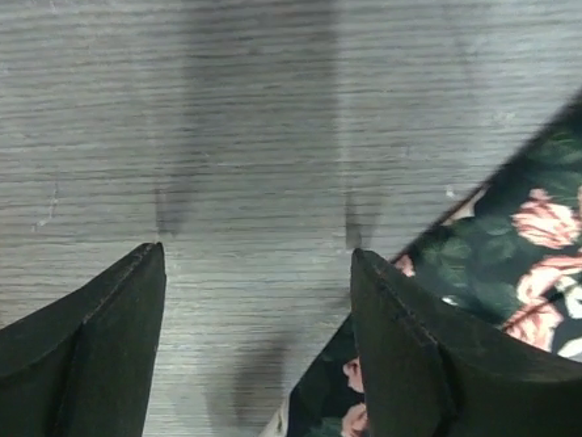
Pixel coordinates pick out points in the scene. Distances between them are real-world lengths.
Q: how far between pixel 480,324 and pixel 125,416
Tell me briefly.
A: Looks like 0.064 m.
Q: Which one is more distant from the lens: pixel 480,324 or pixel 374,33? Answer in a sentence.
A: I'd go with pixel 374,33.
Q: does pixel 427,221 sit further than 0.07 m away from the lens
True or false?
A: true
Q: Need depth of pixel 125,416 from the camera. Tell me briefly.
A: Close to 0.104 m.
Q: Is it pixel 88,228 or pixel 199,435 that's farther from the camera? Answer in a sentence.
A: I think pixel 199,435.
Q: Please estimate how far pixel 374,33 lies from pixel 427,221. Tell me briefly.
A: About 0.054 m apart.
Q: Work out how far pixel 178,408 is from the camera's viewpoint. Answer in a sentence.
A: Pixel 178,408 sits about 0.202 m away.
